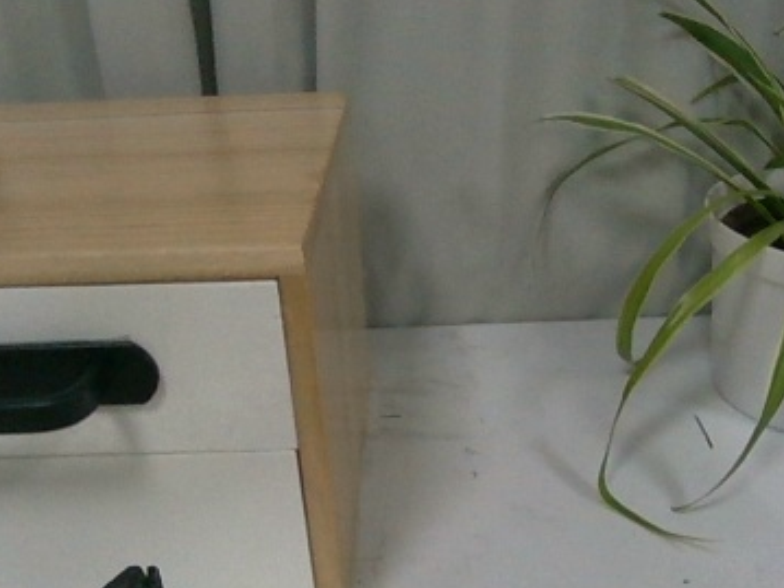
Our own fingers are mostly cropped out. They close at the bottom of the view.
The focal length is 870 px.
Input: In order to align with the drawer near (219,355), should the arm translate left or right?
A. left
B. right
Output: A
Input: How far forward is the drawer near (219,355), measured from the fingertips along where the gripper points?
A. 23 cm
B. 13 cm
C. 39 cm
D. 7 cm
Output: A
